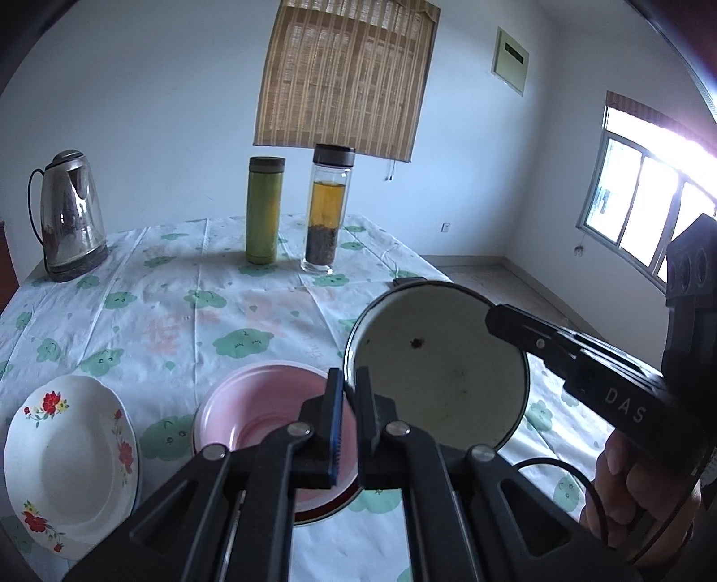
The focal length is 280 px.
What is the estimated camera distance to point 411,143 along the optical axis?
180.2cm

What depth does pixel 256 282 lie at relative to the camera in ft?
1.364

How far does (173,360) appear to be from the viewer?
257 millimetres

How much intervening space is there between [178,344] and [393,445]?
0.298 meters

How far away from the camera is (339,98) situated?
1431mm

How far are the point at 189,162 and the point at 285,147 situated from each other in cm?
61.9

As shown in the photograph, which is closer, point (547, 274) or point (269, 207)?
point (269, 207)

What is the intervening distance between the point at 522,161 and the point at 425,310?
126.37 inches

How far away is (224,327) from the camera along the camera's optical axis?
1.035 ft

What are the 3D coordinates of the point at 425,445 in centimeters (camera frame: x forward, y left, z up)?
(7.0, -2.2, -4.0)

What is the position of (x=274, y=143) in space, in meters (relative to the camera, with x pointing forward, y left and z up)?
(1.477, 0.487, 1.041)

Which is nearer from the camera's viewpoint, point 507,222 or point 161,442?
point 161,442

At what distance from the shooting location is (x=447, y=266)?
8.675 feet

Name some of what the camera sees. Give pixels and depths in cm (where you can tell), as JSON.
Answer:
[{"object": "pink bowl", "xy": [265, 403], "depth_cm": 20.7}, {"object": "glass tea bottle", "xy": [326, 210]}, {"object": "bright window", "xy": [645, 197]}, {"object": "green flask", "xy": [265, 210], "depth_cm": 41.6}, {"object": "white enamel bowl", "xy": [439, 371], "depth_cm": 16.2}, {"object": "bamboo blind", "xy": [345, 72], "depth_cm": 132.0}]

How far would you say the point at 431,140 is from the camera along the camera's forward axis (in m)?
1.828

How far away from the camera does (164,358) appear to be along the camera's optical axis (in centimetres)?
25.6

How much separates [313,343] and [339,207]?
0.225 metres

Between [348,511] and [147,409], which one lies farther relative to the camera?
[147,409]
